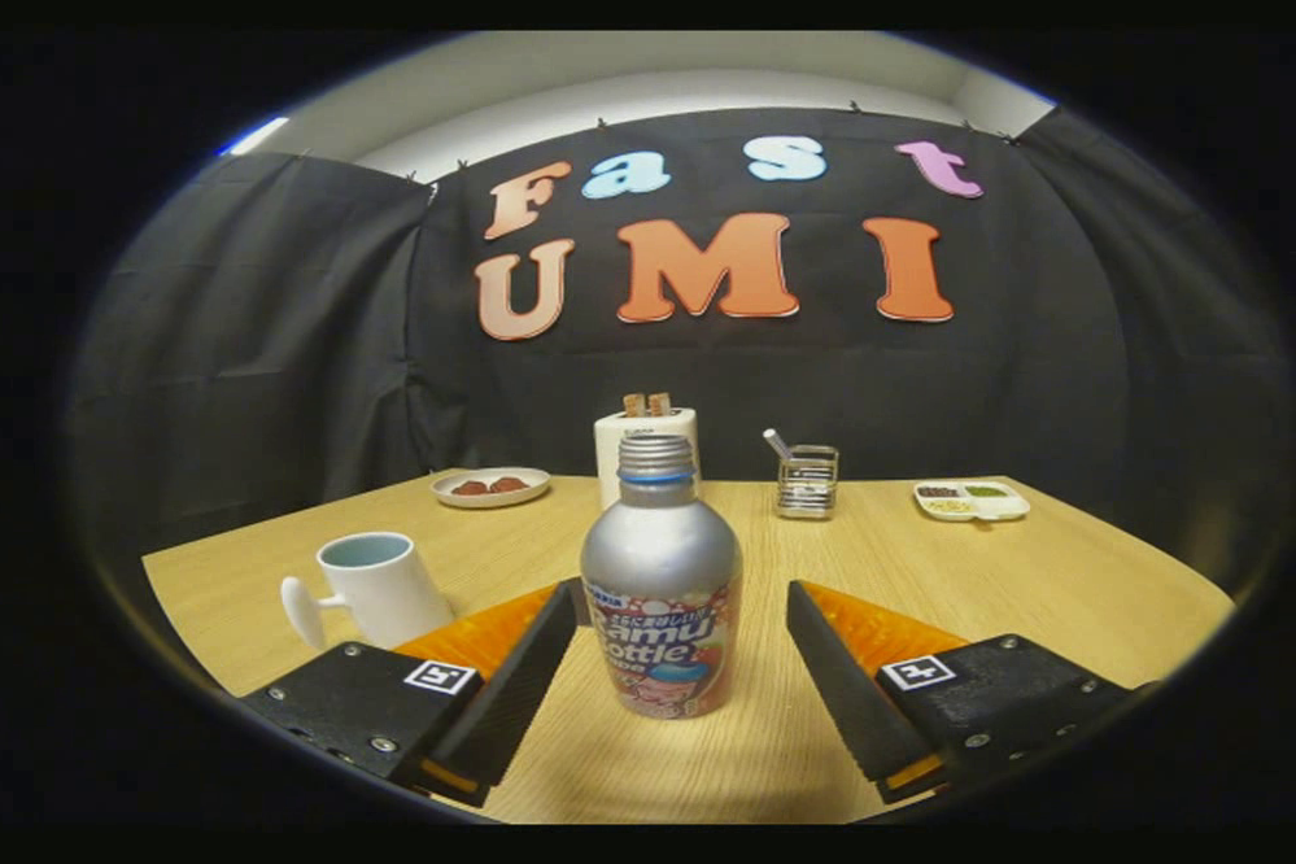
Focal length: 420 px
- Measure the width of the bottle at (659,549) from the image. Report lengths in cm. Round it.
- 7cm
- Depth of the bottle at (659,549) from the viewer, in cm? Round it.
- 16cm
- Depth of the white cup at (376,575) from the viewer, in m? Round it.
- 0.21m
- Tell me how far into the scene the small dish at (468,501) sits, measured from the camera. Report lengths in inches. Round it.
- 25in
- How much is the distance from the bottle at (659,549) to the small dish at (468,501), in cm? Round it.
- 58cm
